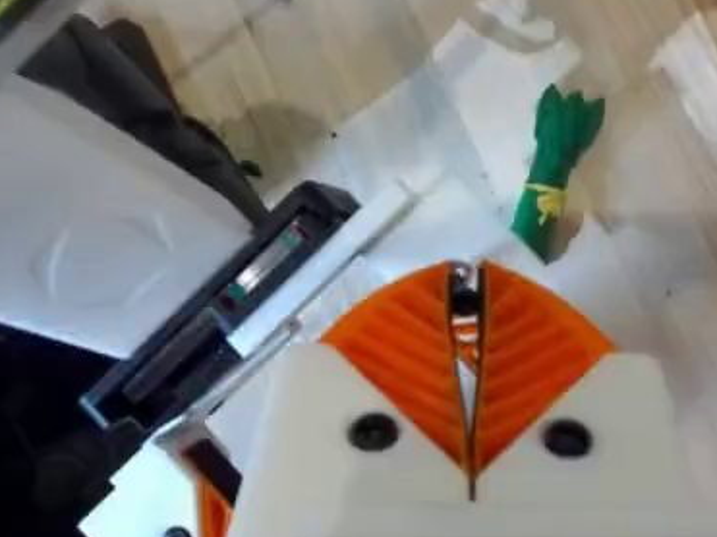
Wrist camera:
Input: Next: pixel x=714, y=327 or pixel x=576, y=395, which is closer to the camera?
Output: pixel x=576, y=395
Input: What's the distance from my viewpoint to pixel x=182, y=213 (inches)?
Output: 7.9 inches
Input: What's the range from the camera to pixel x=640, y=300 (inches)?
Output: 14.4 inches
Input: Let me know the depth of pixel x=569, y=402. Measure in inches.
Output: 5.6 inches
Input: Tell me the distance from the viewpoint to pixel x=692, y=6. Measure in inches.
Output: 13.7 inches
Input: Please determine how far apart pixel x=576, y=395 and pixel x=267, y=101 are. Measure in inches.
Output: 12.5 inches
Input: Give me the range from the camera to pixel x=267, y=101. Measure in inches.
Output: 16.5 inches
